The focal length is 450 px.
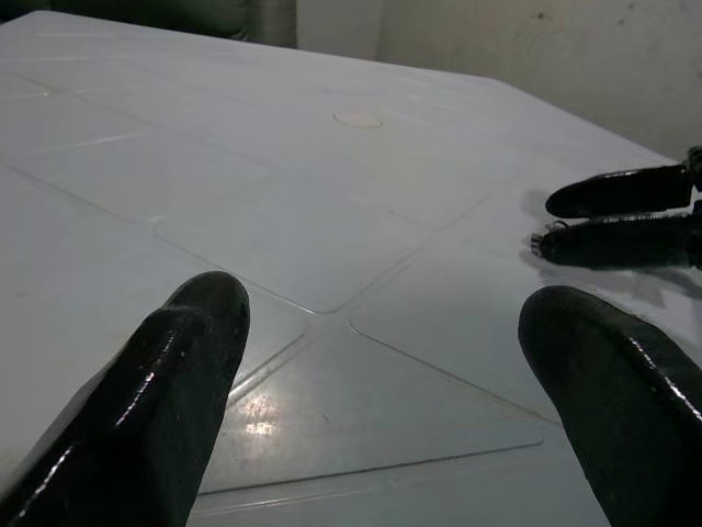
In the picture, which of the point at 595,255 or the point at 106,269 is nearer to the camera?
the point at 106,269

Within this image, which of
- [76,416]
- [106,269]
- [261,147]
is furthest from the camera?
[261,147]

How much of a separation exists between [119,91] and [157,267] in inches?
11.43

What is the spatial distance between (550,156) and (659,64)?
0.523m

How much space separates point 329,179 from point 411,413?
199 mm

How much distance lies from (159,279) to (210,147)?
0.165m

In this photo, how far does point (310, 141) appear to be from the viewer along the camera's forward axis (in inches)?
14.92

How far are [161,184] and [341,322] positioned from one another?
0.498 ft

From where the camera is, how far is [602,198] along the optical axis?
0.923 ft

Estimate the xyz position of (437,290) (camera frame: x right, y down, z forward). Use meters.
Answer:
(0.040, 0.013, 0.224)

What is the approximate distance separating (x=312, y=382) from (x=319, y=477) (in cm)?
3.6

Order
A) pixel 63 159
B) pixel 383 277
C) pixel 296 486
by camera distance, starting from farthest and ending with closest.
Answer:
pixel 63 159, pixel 383 277, pixel 296 486

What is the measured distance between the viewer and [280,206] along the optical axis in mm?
269

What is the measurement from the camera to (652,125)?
2.612 feet

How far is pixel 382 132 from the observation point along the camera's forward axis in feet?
1.433

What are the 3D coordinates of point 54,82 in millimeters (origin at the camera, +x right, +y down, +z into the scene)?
(-274, -164, 396)

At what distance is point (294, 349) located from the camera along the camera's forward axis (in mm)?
172

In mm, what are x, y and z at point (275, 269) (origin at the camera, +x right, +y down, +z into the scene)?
(-39, 3, 214)

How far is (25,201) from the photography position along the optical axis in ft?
0.739

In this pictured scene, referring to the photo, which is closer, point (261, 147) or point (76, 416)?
point (76, 416)

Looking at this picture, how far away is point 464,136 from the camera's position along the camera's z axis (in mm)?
471

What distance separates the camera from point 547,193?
0.366m
